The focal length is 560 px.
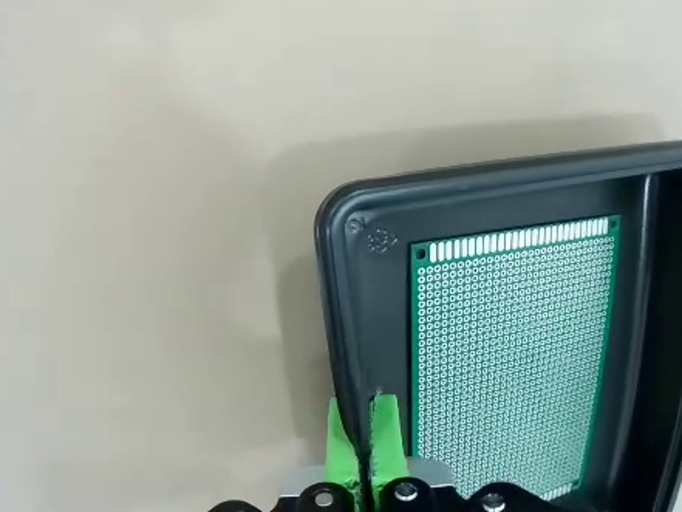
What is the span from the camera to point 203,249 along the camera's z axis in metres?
0.138

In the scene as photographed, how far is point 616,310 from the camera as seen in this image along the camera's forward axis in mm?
169

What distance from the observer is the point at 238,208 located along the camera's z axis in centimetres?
13.8

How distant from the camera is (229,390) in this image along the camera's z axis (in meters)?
0.152

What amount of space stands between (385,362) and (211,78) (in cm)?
8.7

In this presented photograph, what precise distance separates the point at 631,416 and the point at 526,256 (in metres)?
0.089

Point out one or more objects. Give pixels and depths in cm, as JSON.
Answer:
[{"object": "perforated green board", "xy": [512, 351], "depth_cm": 16.1}]

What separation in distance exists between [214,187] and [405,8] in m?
0.067

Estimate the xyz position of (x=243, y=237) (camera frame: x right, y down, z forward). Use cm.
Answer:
(-2.5, -0.5, 14.0)

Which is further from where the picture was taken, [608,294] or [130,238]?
[608,294]

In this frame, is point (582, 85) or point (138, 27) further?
point (582, 85)

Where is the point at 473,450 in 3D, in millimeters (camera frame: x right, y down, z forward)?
(42, 63, 170)

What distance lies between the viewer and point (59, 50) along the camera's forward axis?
11.2 cm

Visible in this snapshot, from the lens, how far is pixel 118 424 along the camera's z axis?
0.475ft

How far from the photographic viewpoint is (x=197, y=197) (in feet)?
0.439

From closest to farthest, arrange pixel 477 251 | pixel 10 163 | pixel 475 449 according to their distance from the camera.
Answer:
pixel 10 163 → pixel 477 251 → pixel 475 449

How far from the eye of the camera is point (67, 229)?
0.412ft

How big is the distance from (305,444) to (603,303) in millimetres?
105
